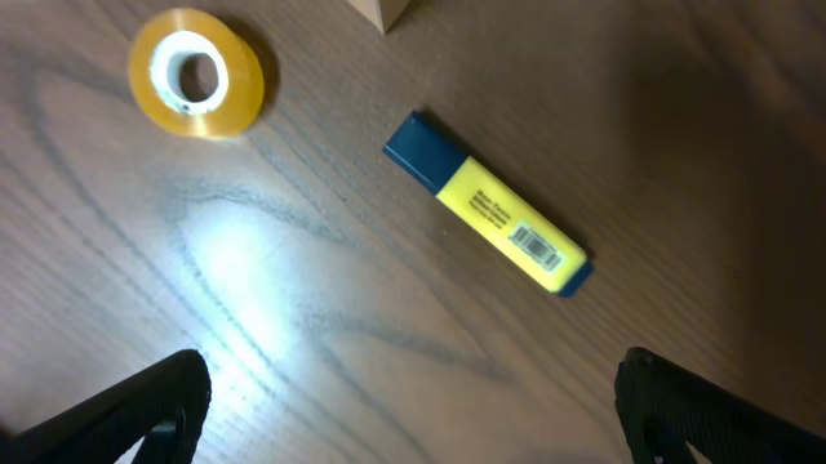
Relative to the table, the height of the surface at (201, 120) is 1.6 cm.
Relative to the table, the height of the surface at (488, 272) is 0.0 cm.
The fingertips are 12.0 cm off the table.
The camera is 21.0 cm above the table.
